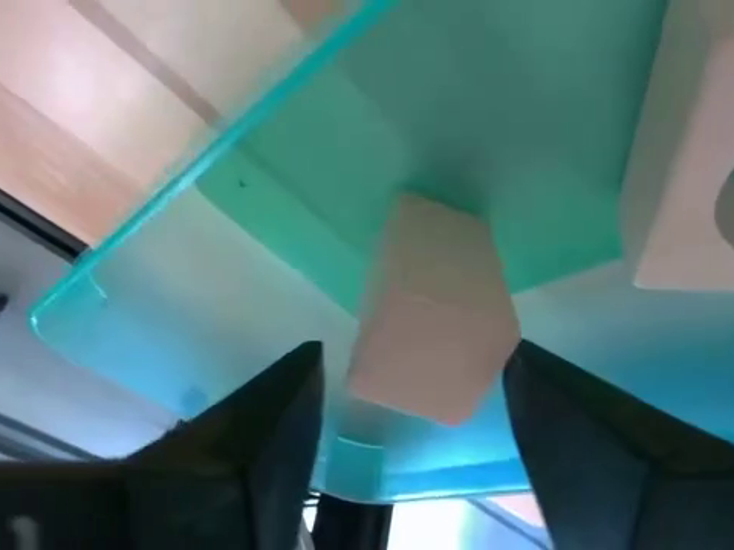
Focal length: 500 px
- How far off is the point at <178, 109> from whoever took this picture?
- ~5.8 in
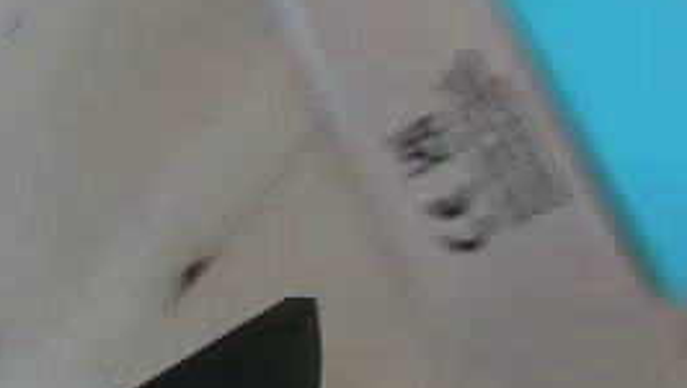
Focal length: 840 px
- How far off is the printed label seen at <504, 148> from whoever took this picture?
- ~5.4 in
